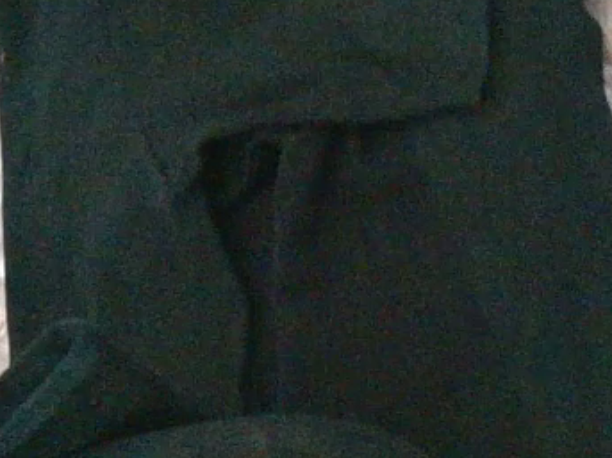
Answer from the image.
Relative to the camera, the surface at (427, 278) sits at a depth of 21 cm.
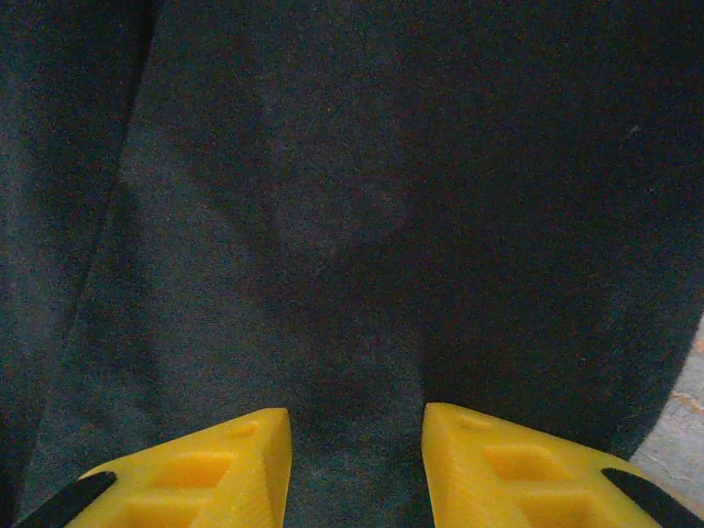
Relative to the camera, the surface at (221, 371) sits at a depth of 11 cm.
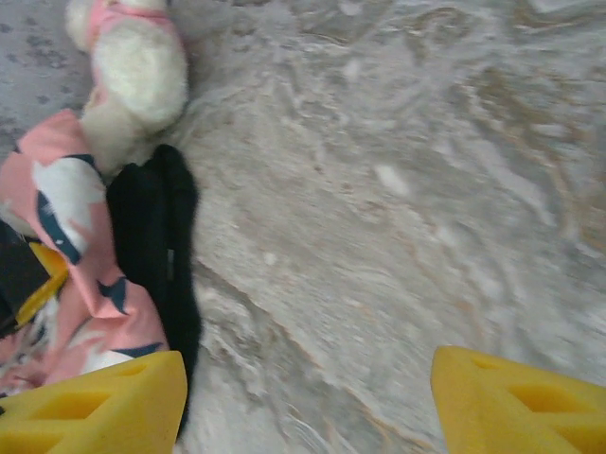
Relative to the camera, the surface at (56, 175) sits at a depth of 32 cm.
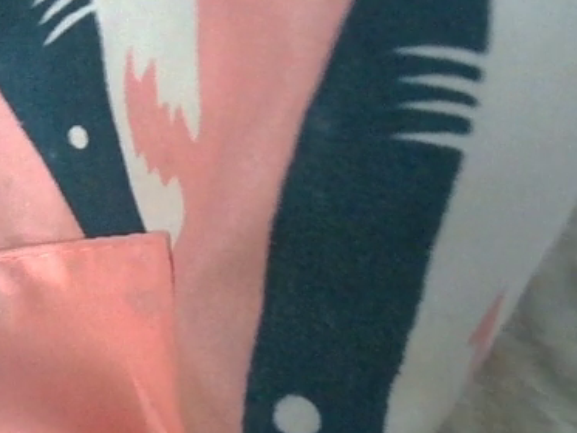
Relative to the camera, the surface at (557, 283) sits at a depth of 14 cm.
